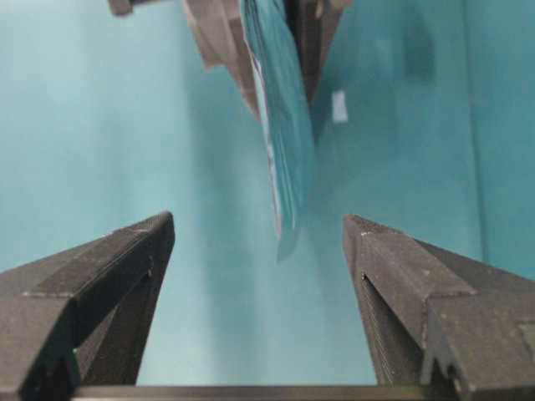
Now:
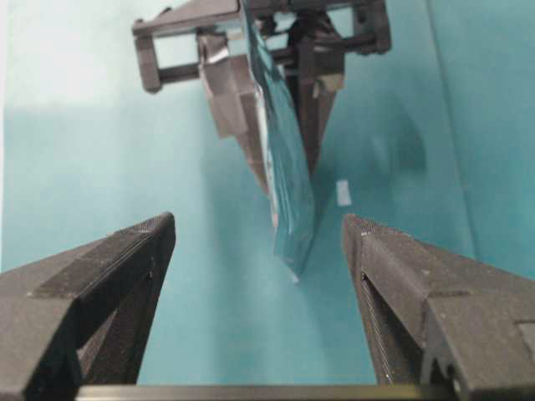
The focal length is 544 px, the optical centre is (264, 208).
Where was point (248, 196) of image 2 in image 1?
[236, 114]
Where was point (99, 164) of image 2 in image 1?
[65, 80]
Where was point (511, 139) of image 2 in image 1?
[528, 39]
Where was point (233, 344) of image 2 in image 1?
[228, 271]
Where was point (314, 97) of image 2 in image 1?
[317, 17]
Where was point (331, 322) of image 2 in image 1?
[327, 246]
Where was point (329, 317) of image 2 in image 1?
[325, 242]
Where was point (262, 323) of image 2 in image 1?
[256, 250]
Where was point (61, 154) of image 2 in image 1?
[20, 69]
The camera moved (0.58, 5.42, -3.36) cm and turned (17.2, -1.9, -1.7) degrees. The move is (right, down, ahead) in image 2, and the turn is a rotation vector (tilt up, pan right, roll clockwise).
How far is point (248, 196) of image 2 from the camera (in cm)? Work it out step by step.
Same point in image 1: (236, 114)
Lens distortion: small
Without the rotation = (236, 114) rotated by (-17.2, 1.9, 1.7) degrees = (255, 278)
Parallax in y = 278 - 196 = 82 px
Pixels from centre = 278 - 208 = 70 px
Depth = (focal length × move down - pixels from centre × move ahead) / parallax = (544 × 5.42 - 70 × (-3.36)) / 82 = (2948.48 - (-235.2)) / 82 = 3183.68 / 82 = 38.8 cm
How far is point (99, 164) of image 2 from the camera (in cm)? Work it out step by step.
Same point in image 1: (65, 80)
Lens distortion: small
Without the rotation = (65, 80) rotated by (-17.2, 1.9, 1.7) degrees = (91, 241)
Parallax in y = 241 - 164 = 77 px
Pixels from centre = 241 - 208 = 33 px
Depth = (focal length × move down - pixels from centre × move ahead) / parallax = (544 × 5.42 - 33 × (-3.36)) / 77 = (2948.48 - (-110.88)) / 77 = 3059.36 / 77 = 39.7 cm
